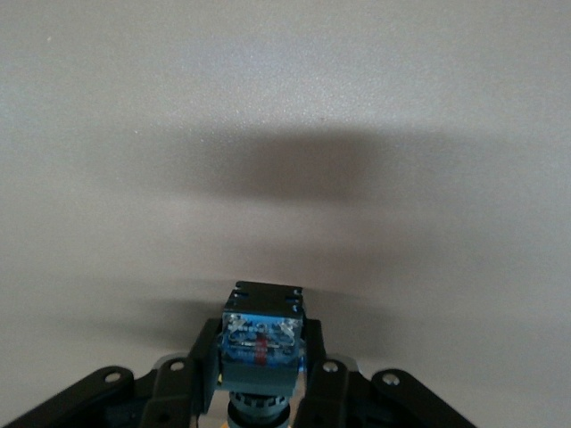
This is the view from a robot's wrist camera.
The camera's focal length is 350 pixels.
Measured from the camera, the spot at (x=318, y=132) is 14.8 cm away.
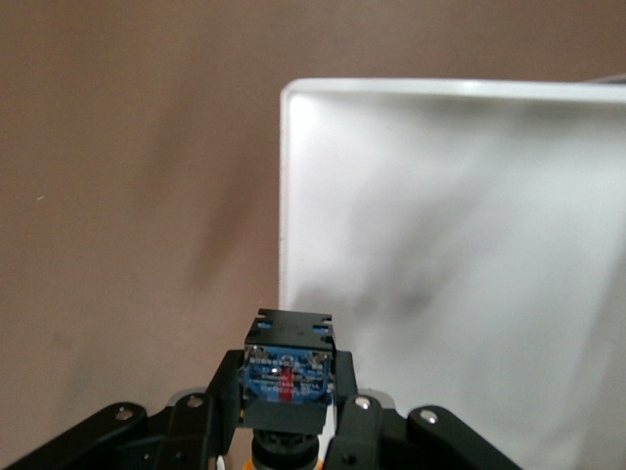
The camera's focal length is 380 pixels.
Measured from the camera, the spot at (x=18, y=185) is 47.8 cm away.
